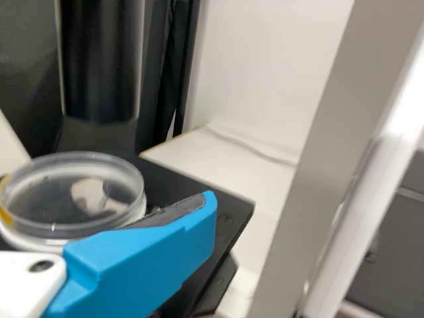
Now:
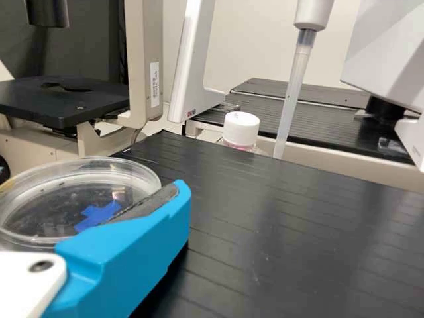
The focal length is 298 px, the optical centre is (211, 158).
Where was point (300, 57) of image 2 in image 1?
out of view
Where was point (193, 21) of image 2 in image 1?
[407, 145]
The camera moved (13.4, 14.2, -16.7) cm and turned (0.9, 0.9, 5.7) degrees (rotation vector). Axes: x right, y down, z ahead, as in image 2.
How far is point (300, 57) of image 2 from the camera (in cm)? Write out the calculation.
In image 1: out of view, so can't triangulate
Depth ≈ 33.0 cm
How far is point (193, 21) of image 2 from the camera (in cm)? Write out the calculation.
In image 1: (407, 145)
Lens distortion: small
Without the rotation = (407, 145) rotated by (-0.9, -0.9, -5.7) degrees = (398, 131)
Parallax in x = 398 - 193 = 205 px
Pixels from centre = 398 - 211 = 187 px
Depth = (focal length * move right - pixels from centre * move ahead) / parallax = (298 * 13.4 - 187 * (-16.7)) / 205 = (3993.2 - (-3122.9)) / 205 = 7116.1 / 205 = 34.7 cm
